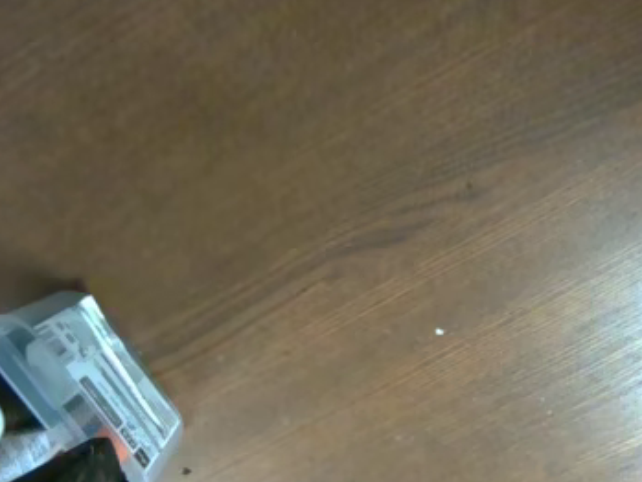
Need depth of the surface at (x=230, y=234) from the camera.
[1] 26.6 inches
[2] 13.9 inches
2
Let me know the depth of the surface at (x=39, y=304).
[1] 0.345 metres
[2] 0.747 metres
1
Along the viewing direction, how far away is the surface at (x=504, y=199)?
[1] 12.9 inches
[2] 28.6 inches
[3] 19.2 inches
1
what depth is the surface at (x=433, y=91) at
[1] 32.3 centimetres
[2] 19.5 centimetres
1
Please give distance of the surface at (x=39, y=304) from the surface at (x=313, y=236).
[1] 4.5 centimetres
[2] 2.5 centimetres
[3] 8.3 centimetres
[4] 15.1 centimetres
4
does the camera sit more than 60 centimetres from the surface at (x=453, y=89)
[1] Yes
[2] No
2
